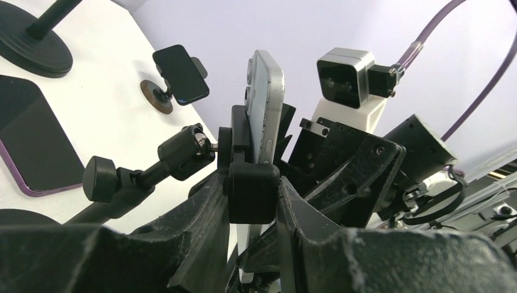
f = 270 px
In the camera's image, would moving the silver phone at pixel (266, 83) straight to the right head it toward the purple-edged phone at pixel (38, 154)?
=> No.
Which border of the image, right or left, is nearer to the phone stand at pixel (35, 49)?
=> Left.
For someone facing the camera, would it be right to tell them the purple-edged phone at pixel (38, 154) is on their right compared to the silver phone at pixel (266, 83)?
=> Yes.
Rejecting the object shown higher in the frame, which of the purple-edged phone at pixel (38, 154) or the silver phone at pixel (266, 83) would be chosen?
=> The purple-edged phone.
